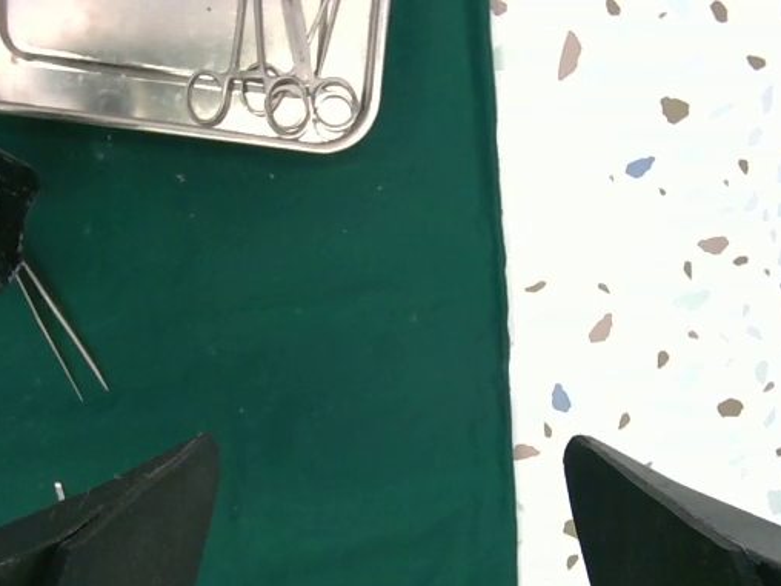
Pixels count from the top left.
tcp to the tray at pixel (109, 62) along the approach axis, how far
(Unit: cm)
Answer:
26.5 centimetres
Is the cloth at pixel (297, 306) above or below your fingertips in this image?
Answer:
above
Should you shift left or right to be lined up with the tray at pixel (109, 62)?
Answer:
left
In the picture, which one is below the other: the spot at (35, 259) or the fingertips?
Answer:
the fingertips
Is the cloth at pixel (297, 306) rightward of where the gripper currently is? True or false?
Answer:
false
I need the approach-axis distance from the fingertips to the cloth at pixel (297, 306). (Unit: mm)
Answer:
192 millimetres
